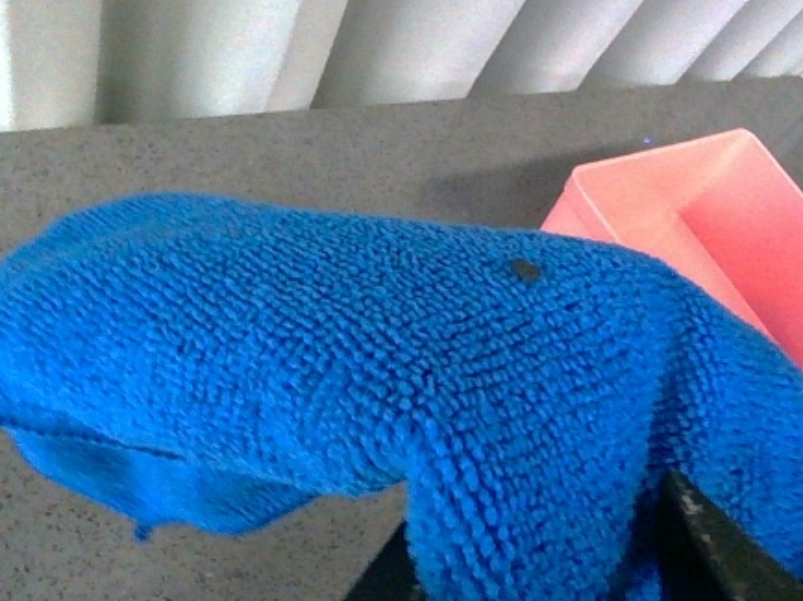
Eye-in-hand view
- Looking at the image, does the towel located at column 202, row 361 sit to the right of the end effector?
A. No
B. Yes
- A
